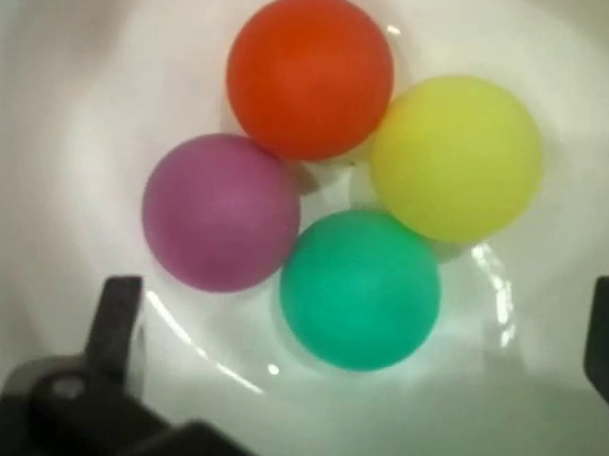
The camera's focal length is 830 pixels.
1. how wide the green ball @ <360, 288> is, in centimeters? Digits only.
3.7
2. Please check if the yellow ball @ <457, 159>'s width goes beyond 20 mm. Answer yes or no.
yes
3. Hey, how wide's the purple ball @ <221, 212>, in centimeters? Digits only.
3.8
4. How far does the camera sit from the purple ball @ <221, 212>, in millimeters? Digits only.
190
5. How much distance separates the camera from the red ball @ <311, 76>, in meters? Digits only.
0.184
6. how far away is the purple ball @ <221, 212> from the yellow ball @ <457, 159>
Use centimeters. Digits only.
5.4
